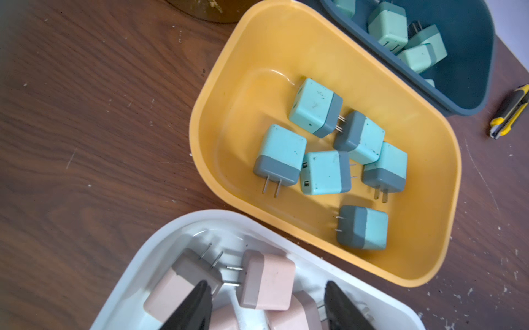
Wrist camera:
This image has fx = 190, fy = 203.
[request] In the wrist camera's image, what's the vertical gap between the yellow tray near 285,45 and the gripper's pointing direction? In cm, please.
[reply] 11.6 up
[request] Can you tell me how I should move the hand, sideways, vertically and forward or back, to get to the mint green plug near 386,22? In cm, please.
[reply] 15.2 right, 14.7 up, 22.8 forward
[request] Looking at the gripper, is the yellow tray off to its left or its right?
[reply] right
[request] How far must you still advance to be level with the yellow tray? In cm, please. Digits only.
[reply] 16.0
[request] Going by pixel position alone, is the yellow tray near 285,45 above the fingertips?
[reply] yes
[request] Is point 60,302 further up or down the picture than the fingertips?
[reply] down
